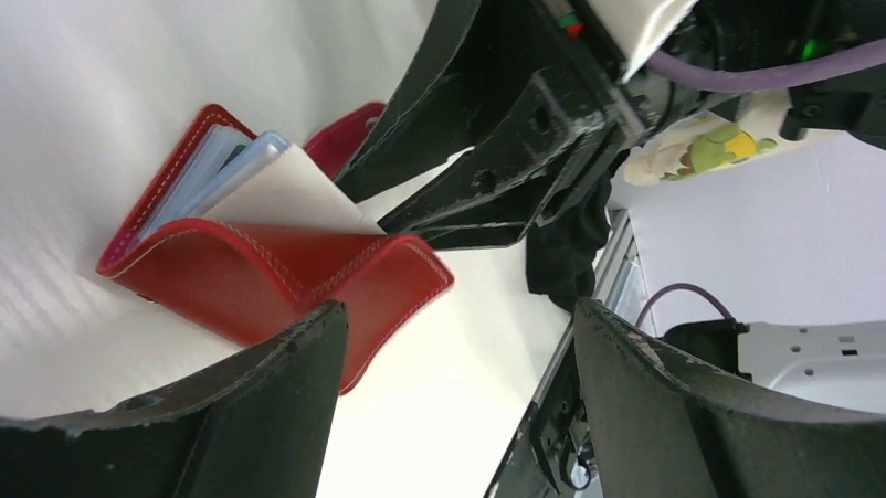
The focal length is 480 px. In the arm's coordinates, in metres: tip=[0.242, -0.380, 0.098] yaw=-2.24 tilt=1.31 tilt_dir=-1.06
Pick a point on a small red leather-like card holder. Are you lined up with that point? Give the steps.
Small red leather-like card holder: at (241, 275)
Going straight down, the gripper lands at: (282, 323)
Gap right in the picture ~ -0.043 m
Gap up in the picture ~ 0.011 m
Picture right, in the arm's axes = (cos(yaw), sin(yaw)) = (cos(-2.24), sin(-2.24)) = (-0.620, -0.784)
Picture up, in the arm's axes = (-sin(yaw), cos(yaw)) = (0.784, -0.620)
Move = gap right * picture right + gap up * picture up = -0.043 * (-0.620, -0.784) + 0.011 * (0.784, -0.620) = (0.035, 0.027) m
Goal = tip + move = (0.242, -0.380) + (0.035, 0.027) = (0.277, -0.353) m
Distance to move = sqrt(0.035**2 + 0.027**2) = 0.044 m
Lined up (within 0.02 m)? 0.044 >= 0.02, so no
